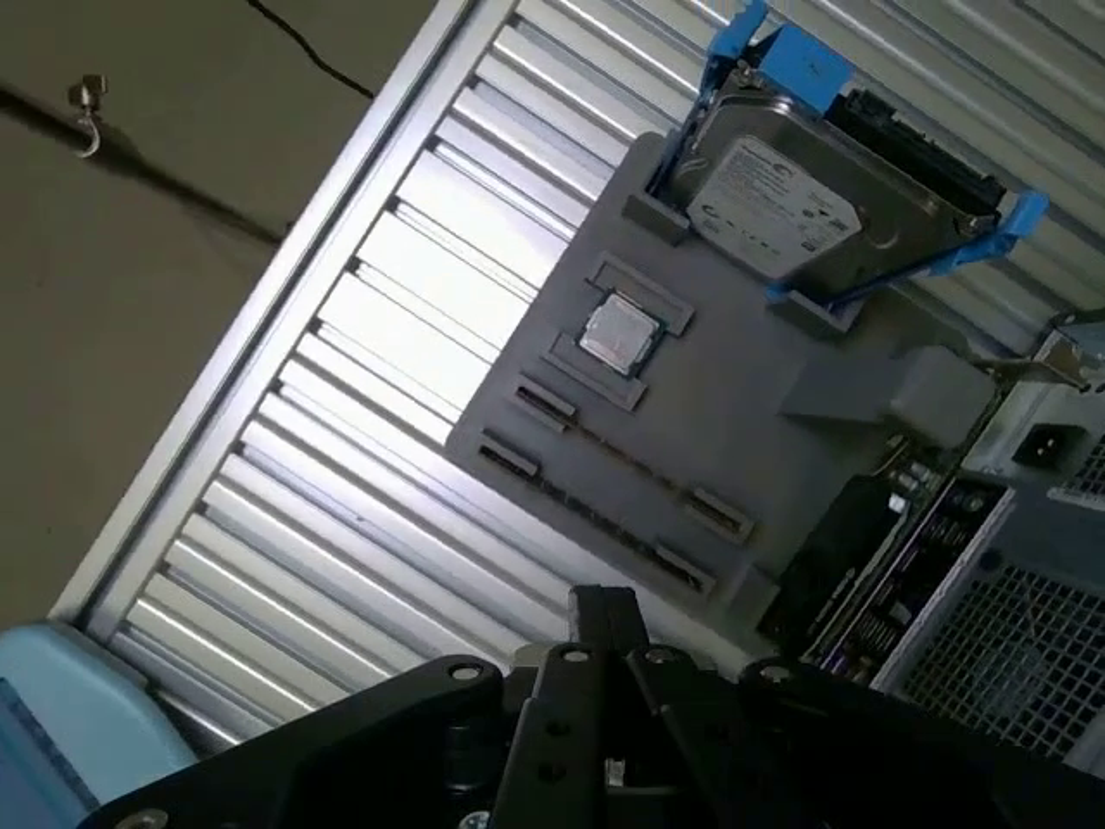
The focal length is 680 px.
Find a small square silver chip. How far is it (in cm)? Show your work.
Pixel: (618, 335)
Edge pixels: (591, 314), (648, 353)
Apparent size = √((648 − 591)² + (353 − 314)²) = 69 px
Actual size ≈ 3.6 cm
Distance from the camera = focal length × actual size / apparent size = 680 × 3.6 / 69 = 35.5 cm
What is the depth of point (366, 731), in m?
0.091
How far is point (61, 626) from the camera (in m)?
0.355
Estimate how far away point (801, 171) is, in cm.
24.6
